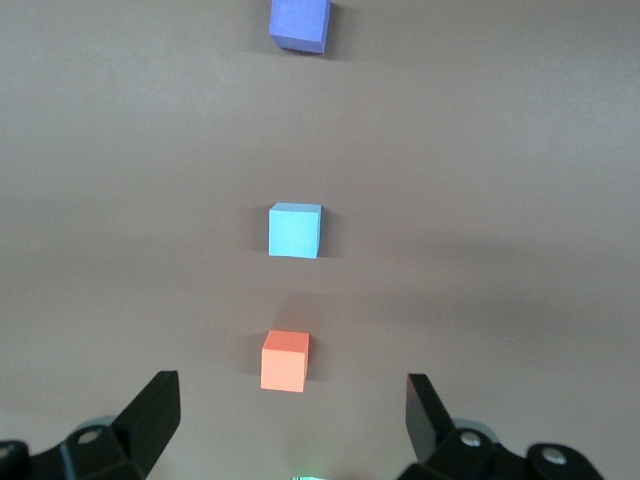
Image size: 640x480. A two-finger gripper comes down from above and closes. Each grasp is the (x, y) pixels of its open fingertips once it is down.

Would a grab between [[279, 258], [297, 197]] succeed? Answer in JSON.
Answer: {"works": true}

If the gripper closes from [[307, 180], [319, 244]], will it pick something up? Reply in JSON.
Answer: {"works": false, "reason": "finger_hits_object"}

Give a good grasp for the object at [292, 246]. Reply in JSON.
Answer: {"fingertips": [[265, 227], [326, 231]]}

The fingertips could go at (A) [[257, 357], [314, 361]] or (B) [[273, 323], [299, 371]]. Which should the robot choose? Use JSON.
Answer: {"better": "A", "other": "finger_hits_object"}

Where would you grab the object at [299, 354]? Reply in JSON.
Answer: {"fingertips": [[258, 356], [313, 361]]}

